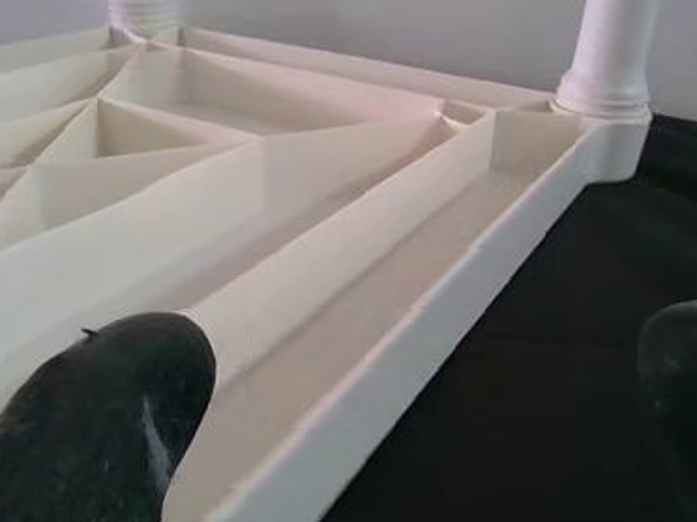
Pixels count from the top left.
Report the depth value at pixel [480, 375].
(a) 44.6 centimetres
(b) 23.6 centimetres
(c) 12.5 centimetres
(b) 23.6 centimetres
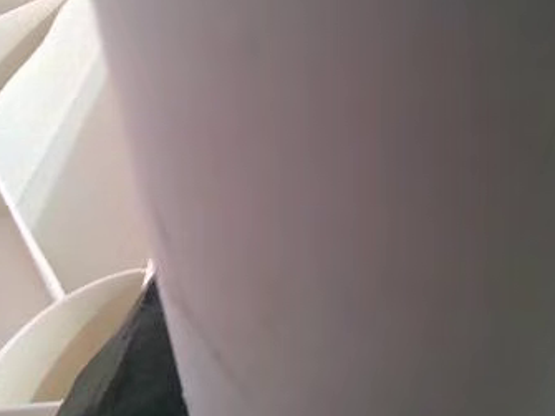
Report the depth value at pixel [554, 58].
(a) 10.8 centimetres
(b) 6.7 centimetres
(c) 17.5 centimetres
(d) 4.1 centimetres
(d) 4.1 centimetres
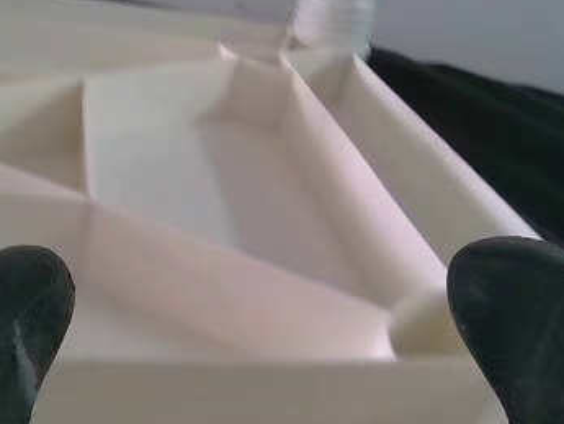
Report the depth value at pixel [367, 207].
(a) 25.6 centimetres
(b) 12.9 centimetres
(a) 25.6 centimetres
